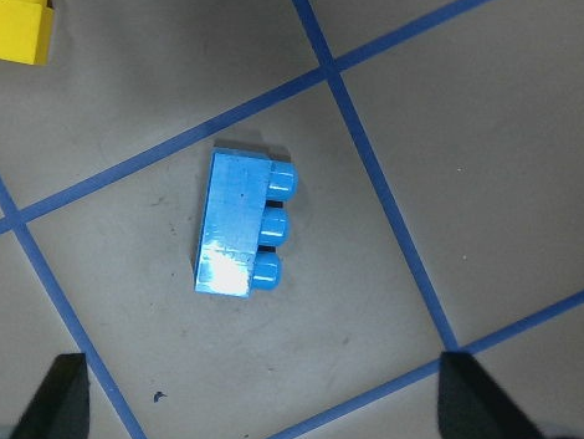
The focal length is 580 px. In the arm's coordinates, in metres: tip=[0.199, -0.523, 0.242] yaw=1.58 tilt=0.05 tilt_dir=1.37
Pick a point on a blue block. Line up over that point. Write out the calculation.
Blue block: pixel (245, 179)
Spot straight below the gripper: (227, 205)
Offset right in the image ≈ 0.011 m
Offset up in the image ≈ 0.017 m
Image right, in the arm's axes = (cos(yaw), sin(yaw)) = (cos(1.58), sin(1.58)) = (-0.009, 1.000)
Image up, in the arm's axes = (-sin(yaw), cos(yaw)) = (-1.000, -0.009)
Move = offset right * image right + offset up * image up = 0.011 * (-0.009, 1.000) + 0.017 * (-1.000, -0.009) = (-0.017, 0.011) m
New position = tip + move = (0.199, -0.523) + (-0.017, 0.011) = (0.182, -0.512) m
Distance to move = sqrt((-0.017)^2 + 0.011^2) = 0.02025 m
Lined up to begin with (within 0.02 m)? 0.02025 >= 0.02, so no
